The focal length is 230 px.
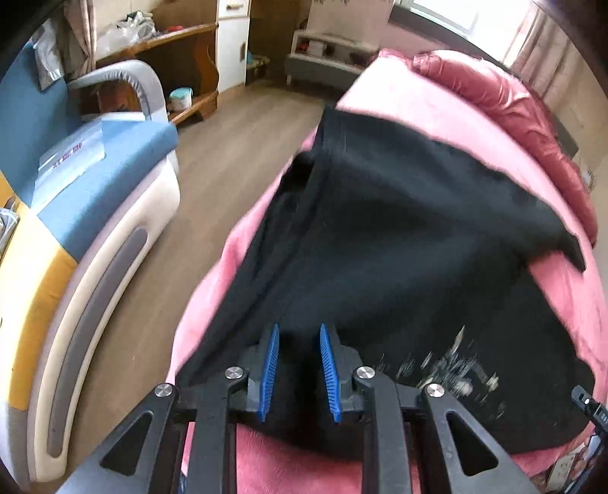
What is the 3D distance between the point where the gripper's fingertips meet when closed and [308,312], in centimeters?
1.0

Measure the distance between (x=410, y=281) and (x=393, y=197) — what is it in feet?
0.24

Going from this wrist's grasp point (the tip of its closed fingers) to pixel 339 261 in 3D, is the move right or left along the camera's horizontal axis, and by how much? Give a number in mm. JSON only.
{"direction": "right", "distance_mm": 28}

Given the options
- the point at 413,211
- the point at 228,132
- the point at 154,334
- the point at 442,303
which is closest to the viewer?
the point at 442,303

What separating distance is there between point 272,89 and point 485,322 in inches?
67.43

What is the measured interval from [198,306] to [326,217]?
0.11 metres

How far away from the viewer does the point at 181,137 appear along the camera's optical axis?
90.9cm

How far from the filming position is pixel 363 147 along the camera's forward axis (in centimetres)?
21.3

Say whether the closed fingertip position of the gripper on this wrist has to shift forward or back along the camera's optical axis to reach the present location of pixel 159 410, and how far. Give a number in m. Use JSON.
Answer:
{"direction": "back", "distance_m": 0.078}

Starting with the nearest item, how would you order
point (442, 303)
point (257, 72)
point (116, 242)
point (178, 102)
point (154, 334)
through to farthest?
point (442, 303)
point (116, 242)
point (154, 334)
point (178, 102)
point (257, 72)

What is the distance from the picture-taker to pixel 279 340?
0.13 m

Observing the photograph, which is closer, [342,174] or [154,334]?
[342,174]

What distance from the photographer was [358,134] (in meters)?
0.23

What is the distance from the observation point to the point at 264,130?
100.1cm

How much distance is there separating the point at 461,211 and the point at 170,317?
67.6 cm

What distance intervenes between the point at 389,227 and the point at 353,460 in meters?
0.17

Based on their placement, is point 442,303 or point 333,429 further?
point 442,303

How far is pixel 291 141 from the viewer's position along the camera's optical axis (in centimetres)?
98.7

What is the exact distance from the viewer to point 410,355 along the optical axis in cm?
13.4

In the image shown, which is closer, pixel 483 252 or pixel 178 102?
pixel 483 252

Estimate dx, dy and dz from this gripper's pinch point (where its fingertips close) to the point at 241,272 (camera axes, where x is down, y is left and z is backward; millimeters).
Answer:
(-29, 38, -22)

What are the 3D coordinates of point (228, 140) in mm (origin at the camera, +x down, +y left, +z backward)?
(-577, 324, -935)

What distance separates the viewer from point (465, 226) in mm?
177

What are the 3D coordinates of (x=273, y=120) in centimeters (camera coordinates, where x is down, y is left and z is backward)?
(-76.4, 13.1, -106.0)

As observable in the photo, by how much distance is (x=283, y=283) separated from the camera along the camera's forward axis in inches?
5.74

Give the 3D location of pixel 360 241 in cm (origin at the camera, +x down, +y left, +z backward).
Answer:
(-1.7, -4.4, -16.3)

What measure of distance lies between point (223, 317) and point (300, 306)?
1.85 inches
